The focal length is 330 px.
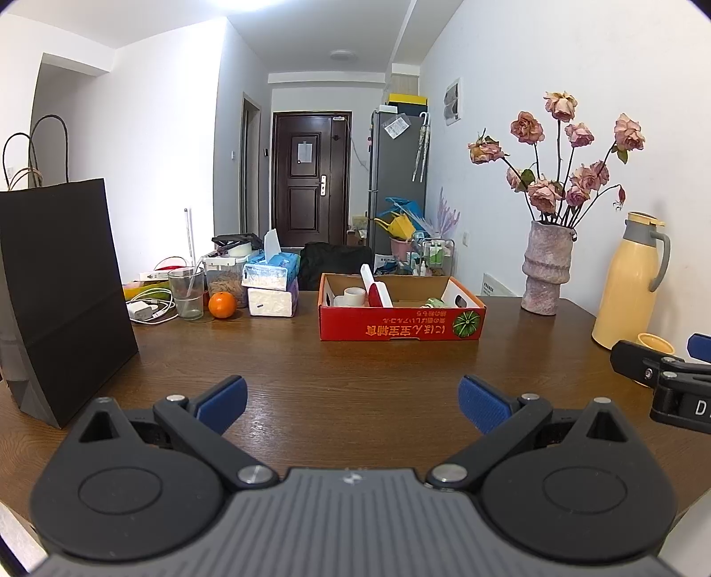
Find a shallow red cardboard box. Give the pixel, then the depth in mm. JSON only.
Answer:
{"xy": [400, 326], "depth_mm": 633}

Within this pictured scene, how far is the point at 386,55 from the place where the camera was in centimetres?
329.8

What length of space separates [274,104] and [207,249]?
2.895 metres

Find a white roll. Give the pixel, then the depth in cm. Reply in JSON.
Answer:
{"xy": [354, 296], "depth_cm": 69.9}

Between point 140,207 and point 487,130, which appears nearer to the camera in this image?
point 487,130

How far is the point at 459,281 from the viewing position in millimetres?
2237

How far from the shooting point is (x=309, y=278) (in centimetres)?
209.7

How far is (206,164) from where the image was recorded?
2.608 metres

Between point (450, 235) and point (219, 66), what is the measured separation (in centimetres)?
255.9

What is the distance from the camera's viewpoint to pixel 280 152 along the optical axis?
465.0cm

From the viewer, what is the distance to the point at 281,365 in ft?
1.785

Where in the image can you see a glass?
(186, 292)

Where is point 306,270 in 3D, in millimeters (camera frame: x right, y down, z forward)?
(-304, -161, 2098)

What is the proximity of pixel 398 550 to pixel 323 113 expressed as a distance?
526.0cm

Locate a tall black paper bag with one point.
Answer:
(58, 289)

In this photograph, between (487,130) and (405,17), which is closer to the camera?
(487,130)

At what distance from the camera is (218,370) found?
0.514m

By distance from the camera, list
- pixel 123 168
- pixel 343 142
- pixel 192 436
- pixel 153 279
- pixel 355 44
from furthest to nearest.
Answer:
1. pixel 343 142
2. pixel 355 44
3. pixel 123 168
4. pixel 153 279
5. pixel 192 436

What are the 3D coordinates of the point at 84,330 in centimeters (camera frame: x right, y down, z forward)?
(-41.7, 5.3, 38.8)

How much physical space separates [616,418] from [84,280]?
0.595 metres

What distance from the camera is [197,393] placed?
1.474 ft
